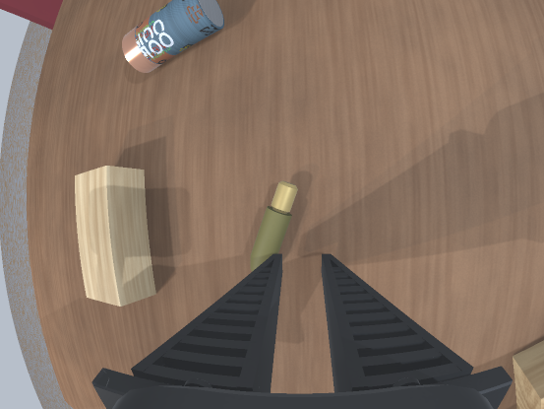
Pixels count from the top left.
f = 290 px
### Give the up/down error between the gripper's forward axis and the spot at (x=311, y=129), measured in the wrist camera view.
6.1 centimeters up.

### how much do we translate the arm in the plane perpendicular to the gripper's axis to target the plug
1.3 centimeters left and 1.7 centimeters up.

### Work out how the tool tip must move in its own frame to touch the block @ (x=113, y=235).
11.0 centimeters left, 0.5 centimeters up and 1.3 centimeters forward.

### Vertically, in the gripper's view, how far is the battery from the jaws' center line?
12.3 centimeters up.

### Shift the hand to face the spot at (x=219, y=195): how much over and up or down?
4.5 centimeters left and 2.6 centimeters up.

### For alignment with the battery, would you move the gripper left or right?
Left.

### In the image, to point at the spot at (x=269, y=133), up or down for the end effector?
Up.

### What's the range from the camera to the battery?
13.8 centimeters.

